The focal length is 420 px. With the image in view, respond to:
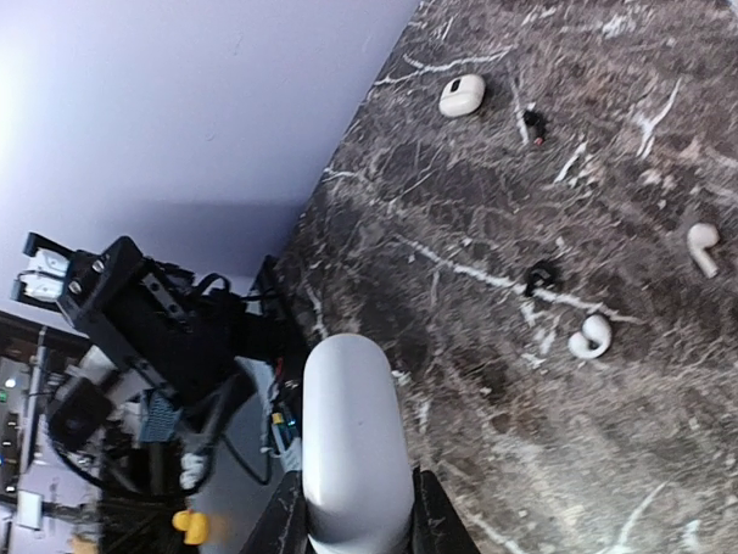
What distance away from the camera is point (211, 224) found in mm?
672

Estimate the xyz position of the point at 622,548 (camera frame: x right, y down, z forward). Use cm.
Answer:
(14.7, 15.5, 17.4)

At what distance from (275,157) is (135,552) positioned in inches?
125.06

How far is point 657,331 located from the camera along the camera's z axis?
206 mm

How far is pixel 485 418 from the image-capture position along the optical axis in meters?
0.288

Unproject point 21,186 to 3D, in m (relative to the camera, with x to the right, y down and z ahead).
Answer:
(-0.560, -0.147, 0.500)

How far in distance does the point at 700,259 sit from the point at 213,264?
696mm

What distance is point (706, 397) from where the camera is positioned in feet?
0.557

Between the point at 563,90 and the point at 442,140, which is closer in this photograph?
the point at 563,90

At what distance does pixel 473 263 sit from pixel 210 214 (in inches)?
19.11

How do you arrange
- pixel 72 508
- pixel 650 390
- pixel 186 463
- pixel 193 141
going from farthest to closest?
pixel 72 508
pixel 186 463
pixel 193 141
pixel 650 390

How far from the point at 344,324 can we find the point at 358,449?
0.398 m

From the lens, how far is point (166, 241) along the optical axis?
2.142 ft

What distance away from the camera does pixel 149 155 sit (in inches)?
22.74

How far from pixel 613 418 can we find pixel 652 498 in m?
0.056

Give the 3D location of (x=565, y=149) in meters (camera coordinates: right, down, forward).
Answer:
(0.157, -0.101, 0.297)

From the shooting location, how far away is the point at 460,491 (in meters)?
0.281

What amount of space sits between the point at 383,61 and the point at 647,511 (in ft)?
2.328

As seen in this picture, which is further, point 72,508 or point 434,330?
point 72,508

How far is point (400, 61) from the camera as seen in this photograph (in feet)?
1.860

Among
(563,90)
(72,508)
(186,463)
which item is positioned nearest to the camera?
(563,90)

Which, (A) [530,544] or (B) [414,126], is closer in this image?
(A) [530,544]

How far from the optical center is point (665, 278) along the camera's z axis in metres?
0.210
